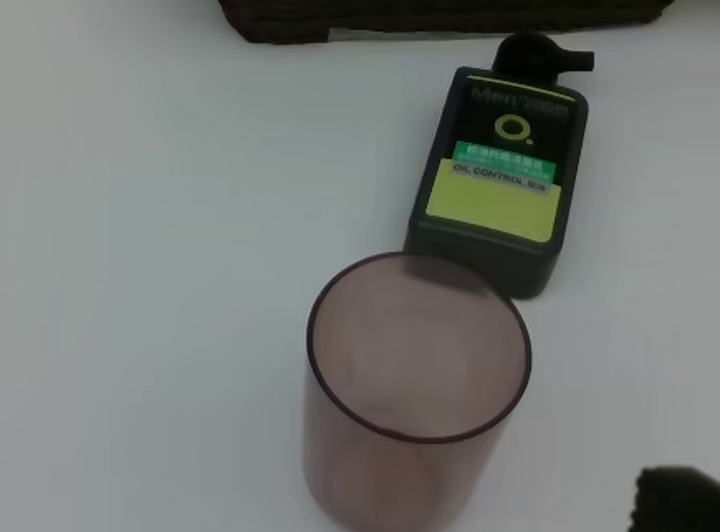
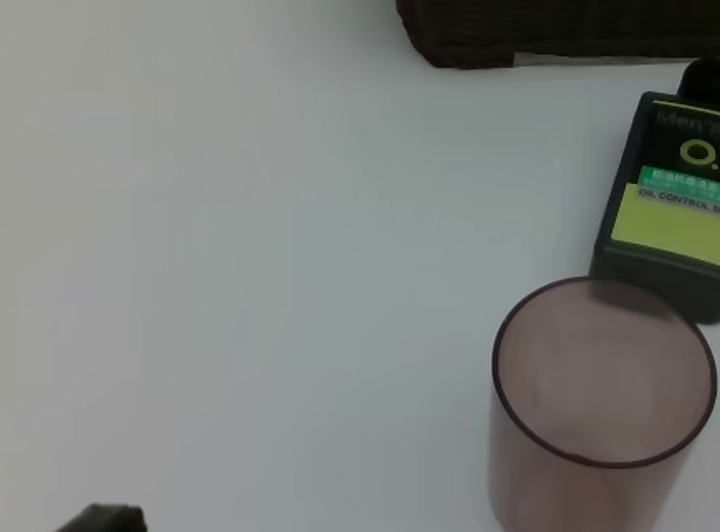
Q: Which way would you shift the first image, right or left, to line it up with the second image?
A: right
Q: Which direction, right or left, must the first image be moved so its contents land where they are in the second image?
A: right
